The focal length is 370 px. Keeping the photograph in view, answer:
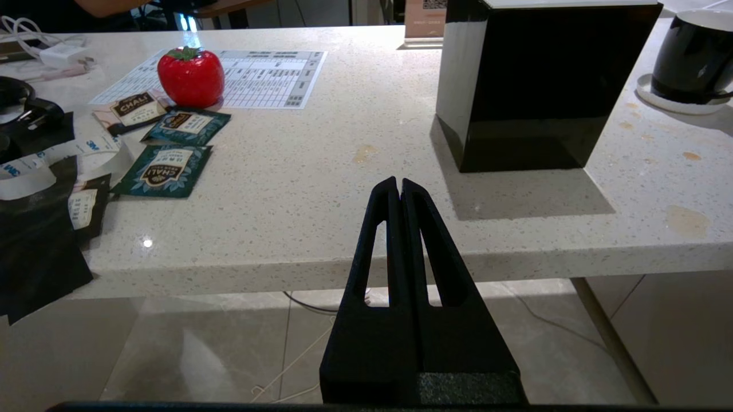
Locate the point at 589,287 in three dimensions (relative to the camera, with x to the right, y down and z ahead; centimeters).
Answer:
(71.8, 24.1, 120.4)

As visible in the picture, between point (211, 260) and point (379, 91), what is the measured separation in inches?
12.89

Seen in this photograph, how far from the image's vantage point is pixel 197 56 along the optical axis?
415 mm

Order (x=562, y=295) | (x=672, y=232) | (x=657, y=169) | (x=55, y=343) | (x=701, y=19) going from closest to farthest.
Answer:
(x=672, y=232), (x=657, y=169), (x=701, y=19), (x=55, y=343), (x=562, y=295)

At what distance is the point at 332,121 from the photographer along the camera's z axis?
1.443 ft

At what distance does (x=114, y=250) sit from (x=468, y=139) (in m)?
0.299

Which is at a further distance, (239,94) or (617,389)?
(617,389)

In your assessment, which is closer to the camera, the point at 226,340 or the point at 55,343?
the point at 55,343

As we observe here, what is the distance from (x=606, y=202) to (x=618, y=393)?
986mm

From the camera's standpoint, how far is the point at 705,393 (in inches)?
31.39

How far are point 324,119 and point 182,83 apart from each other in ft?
0.521

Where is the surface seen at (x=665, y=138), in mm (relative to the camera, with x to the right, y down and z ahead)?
(336, -85, 417)

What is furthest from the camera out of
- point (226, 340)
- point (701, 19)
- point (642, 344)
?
point (226, 340)

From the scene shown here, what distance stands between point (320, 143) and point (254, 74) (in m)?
0.213

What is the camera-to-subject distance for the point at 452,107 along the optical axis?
0.371 m

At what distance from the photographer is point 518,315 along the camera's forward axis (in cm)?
121.6

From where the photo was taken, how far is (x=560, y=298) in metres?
1.249

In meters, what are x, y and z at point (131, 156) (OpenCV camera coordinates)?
(-0.217, -0.052, 0.341)

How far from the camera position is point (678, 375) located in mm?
859

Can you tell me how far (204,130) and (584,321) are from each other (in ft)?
4.111

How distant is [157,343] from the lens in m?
1.161

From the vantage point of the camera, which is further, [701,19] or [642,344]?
[642,344]

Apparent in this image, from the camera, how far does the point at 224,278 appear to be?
0.914ft
